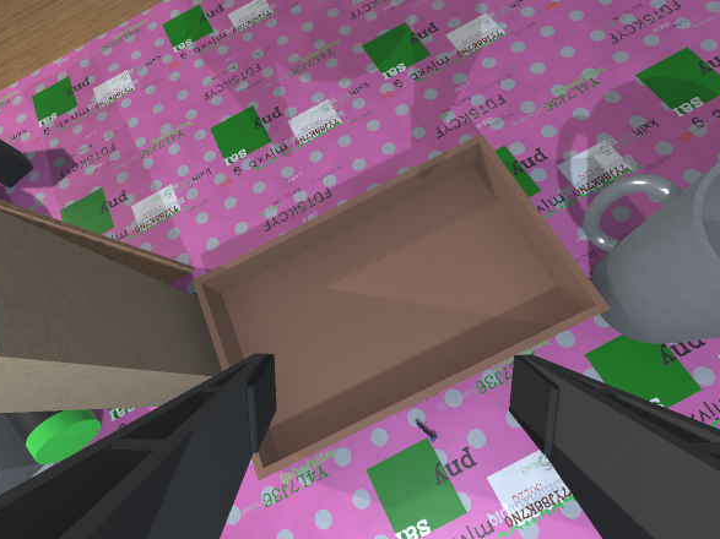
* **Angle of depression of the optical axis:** 69°
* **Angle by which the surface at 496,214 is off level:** 1°
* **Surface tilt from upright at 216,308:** 0°
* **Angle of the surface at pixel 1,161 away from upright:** 1°
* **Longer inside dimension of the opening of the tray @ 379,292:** 10 inches
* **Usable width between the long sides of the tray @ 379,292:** 6 inches
